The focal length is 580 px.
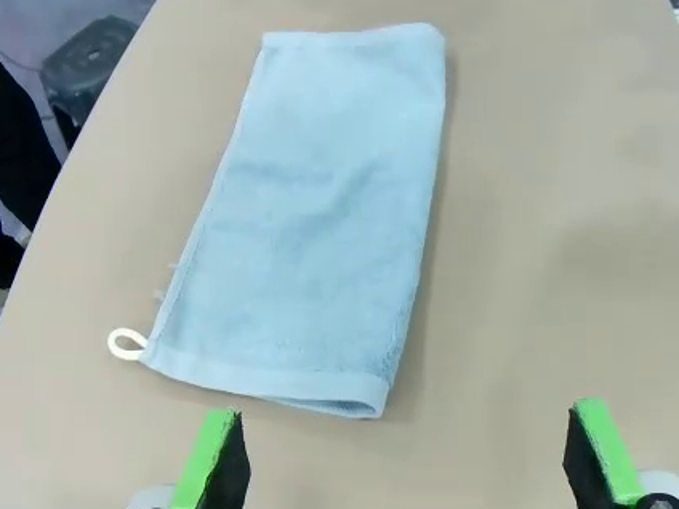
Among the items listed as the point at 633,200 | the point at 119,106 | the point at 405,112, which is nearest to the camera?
the point at 633,200

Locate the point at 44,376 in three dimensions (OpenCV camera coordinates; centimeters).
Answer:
(-21.5, 8.6, 37.6)

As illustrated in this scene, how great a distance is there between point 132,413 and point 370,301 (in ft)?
0.579

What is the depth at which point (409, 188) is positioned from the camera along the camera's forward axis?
0.430 meters

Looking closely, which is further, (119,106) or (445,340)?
(119,106)

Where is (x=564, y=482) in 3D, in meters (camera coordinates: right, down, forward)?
(0.133, 0.138, 0.312)

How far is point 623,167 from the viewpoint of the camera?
17.04 inches

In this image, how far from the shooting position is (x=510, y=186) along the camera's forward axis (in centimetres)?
42.9

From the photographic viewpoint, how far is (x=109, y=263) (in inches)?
16.59

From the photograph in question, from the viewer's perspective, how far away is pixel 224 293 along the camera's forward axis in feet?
1.300

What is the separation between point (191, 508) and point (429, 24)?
518 mm

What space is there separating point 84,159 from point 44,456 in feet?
0.855

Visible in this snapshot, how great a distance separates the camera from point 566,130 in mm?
457

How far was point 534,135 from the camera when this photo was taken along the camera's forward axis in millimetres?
456

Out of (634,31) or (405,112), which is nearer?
(405,112)

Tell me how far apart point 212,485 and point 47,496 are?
29.9 centimetres

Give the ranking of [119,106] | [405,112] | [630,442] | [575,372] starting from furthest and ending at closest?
[119,106], [405,112], [575,372], [630,442]

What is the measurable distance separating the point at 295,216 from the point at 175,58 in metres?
0.245

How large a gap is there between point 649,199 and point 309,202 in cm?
26.8

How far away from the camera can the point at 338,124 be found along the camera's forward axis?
0.472 meters

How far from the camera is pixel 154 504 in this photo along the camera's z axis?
10.0 centimetres

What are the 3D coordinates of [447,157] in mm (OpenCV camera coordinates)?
(85, -77, 450)
